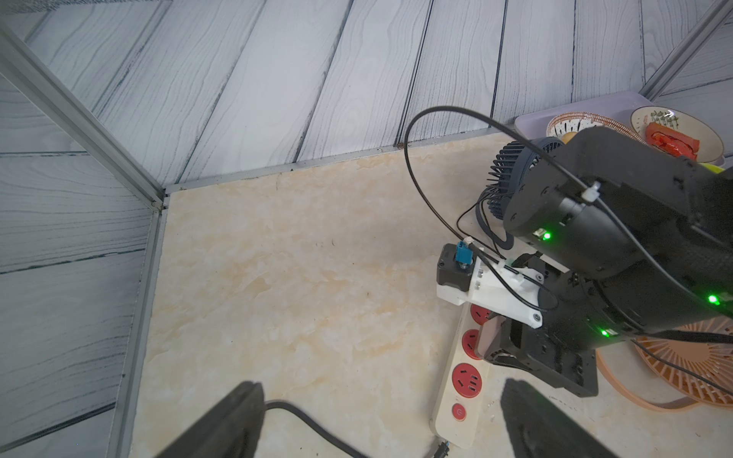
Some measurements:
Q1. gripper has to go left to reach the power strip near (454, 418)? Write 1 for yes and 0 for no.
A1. 0

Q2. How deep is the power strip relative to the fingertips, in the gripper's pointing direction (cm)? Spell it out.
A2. Twelve centimetres

